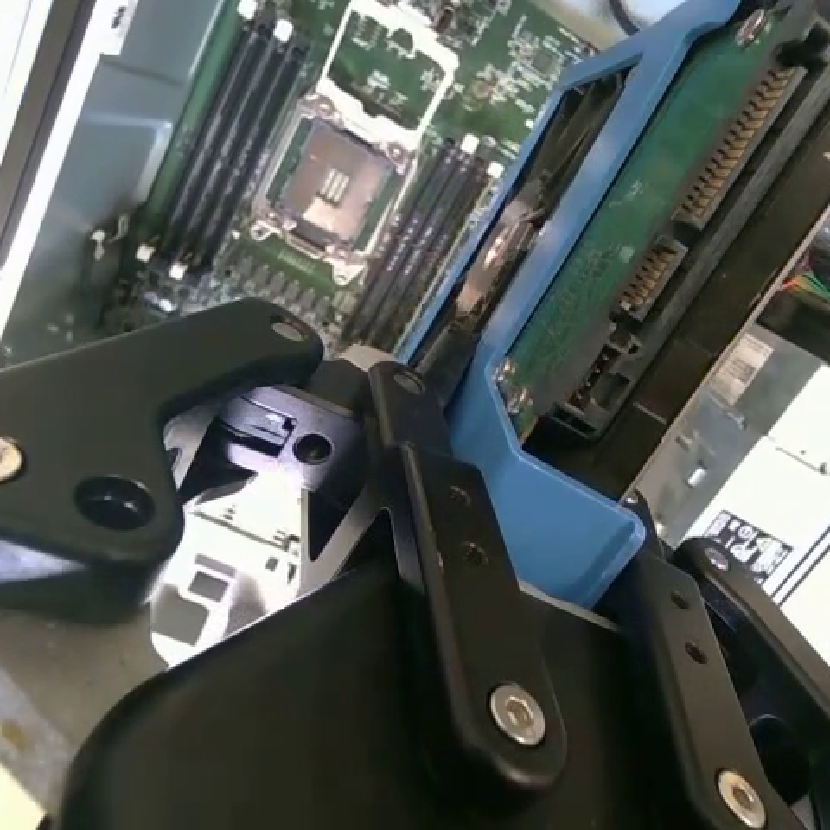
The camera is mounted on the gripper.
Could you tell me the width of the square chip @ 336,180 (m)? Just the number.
0.050
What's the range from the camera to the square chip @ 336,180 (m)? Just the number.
0.415
